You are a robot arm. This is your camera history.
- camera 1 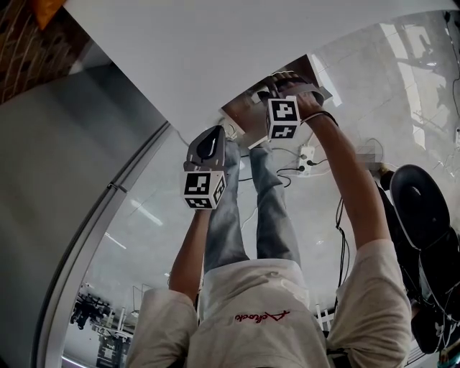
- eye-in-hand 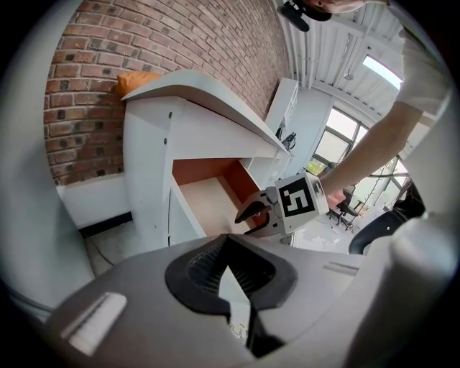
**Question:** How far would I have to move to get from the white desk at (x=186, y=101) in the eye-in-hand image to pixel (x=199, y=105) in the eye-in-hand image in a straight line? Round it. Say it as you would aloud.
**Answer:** two centimetres

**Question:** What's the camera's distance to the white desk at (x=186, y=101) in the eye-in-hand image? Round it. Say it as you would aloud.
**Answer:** ten centimetres

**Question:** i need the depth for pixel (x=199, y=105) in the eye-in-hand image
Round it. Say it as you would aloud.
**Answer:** twelve centimetres

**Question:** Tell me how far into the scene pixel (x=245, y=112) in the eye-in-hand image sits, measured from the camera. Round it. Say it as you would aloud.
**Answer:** ten centimetres

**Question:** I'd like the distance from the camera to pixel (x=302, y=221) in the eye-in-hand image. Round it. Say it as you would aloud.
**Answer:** fourteen centimetres

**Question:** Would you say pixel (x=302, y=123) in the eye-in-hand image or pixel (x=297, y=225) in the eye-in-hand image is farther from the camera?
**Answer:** pixel (x=302, y=123) in the eye-in-hand image

